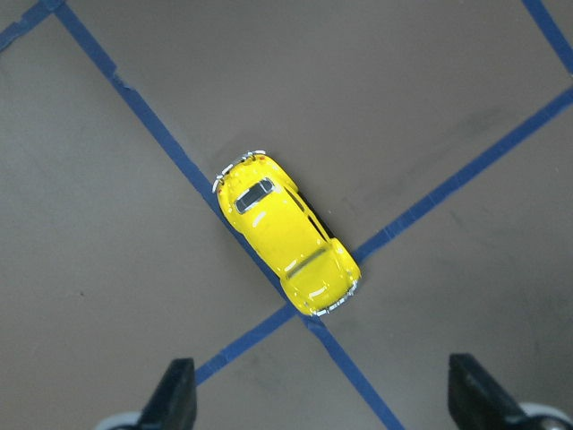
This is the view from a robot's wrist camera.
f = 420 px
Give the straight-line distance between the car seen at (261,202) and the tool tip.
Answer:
about 0.108 m
